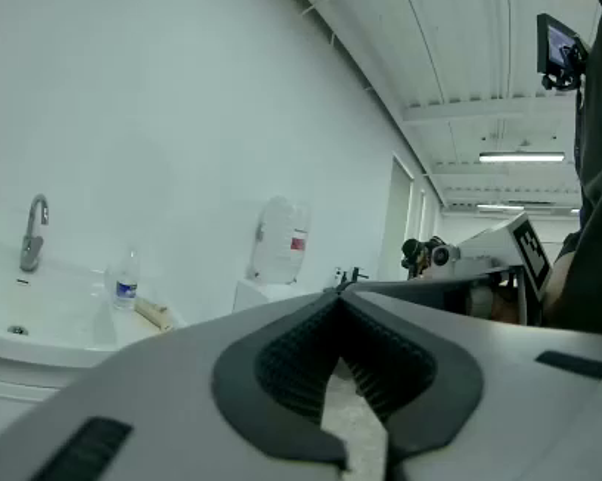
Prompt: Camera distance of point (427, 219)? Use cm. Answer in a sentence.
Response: Point (427, 219) sits 357.7 centimetres from the camera.

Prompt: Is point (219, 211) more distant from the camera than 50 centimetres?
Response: yep

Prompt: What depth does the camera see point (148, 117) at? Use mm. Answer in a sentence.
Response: Measured from the camera, point (148, 117) is 749 millimetres away.

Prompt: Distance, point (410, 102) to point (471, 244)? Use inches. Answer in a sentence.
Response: Taking depth into account, point (410, 102) and point (471, 244) are 108.6 inches apart.

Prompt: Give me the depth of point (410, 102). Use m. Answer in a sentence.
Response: The camera sees point (410, 102) at a depth of 2.085 metres.

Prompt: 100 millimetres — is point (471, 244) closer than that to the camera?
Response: nope

